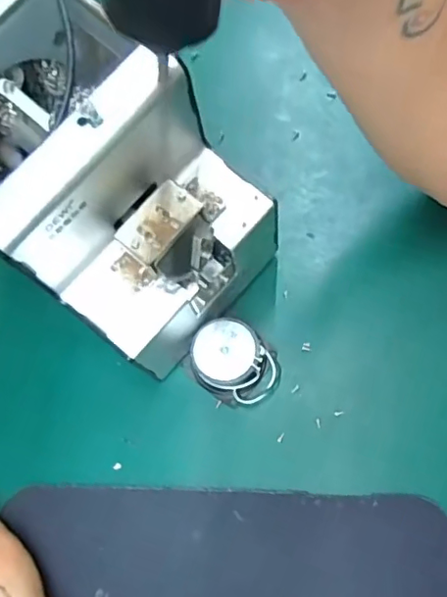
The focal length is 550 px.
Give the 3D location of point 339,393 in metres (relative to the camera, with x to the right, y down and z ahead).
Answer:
(0.081, 0.066, 0.373)

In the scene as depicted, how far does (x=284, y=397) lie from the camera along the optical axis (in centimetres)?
37.4

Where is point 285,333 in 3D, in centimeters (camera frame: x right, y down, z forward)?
(4.4, 2.6, 38.8)

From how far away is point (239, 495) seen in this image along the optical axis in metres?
0.354

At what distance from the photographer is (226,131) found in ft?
1.445

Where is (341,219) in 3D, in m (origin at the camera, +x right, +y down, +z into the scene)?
(0.087, -0.056, 0.412)

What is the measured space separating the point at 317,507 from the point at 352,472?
3.3 cm

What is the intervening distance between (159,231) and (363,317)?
16.2 cm

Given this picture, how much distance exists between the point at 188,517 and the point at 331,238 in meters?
0.220

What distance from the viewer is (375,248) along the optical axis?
40.2cm

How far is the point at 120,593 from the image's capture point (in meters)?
0.346

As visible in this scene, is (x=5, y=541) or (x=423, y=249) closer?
(x=5, y=541)

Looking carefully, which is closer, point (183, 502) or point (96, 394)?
point (183, 502)

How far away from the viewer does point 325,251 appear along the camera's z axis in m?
0.405

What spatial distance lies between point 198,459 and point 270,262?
14.8 cm

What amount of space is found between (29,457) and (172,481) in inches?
3.99

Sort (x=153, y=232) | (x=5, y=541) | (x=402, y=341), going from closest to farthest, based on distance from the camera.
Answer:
(x=153, y=232)
(x=5, y=541)
(x=402, y=341)

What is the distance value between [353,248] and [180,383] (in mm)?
157

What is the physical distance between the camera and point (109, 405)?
395 millimetres

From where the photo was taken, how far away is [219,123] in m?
0.441

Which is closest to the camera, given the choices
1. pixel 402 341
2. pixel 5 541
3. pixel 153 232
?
pixel 153 232

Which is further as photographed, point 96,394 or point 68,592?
point 96,394

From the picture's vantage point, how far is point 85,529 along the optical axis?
36.4 cm
